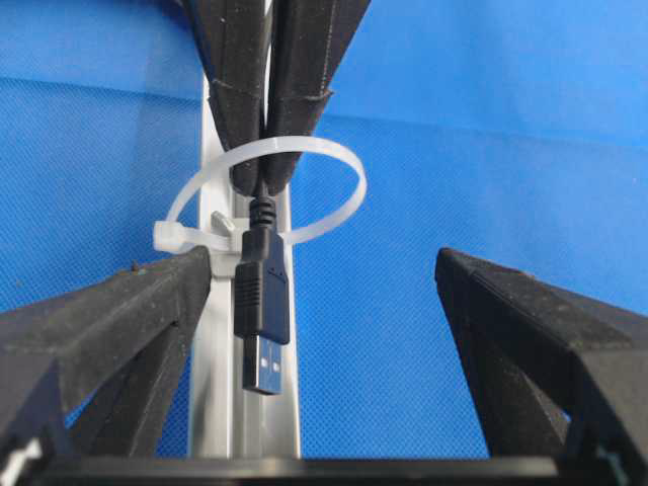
The distance between the lens and pixel [319, 400] is 20.5 centimetres.
Straight-line distance, pixel [522, 329] to pixel [425, 383]: 11.6 centimetres.
In this image, pixel [139, 72] is behind pixel [227, 112] by roughly 10.8 centimetres.
The real-world distance between pixel [366, 439] and pixel [227, 112] is approximately 11.0 centimetres.
Pixel [459, 129] appears at a camera distance of 27.7 centimetres.
Of pixel [366, 439] and pixel [522, 329], the one nearer the lens is pixel [522, 329].
Looking through the camera, pixel [425, 383] is about 21.4 centimetres away.
Pixel [459, 129] lies at a distance from pixel [319, 400] of about 13.7 centimetres.
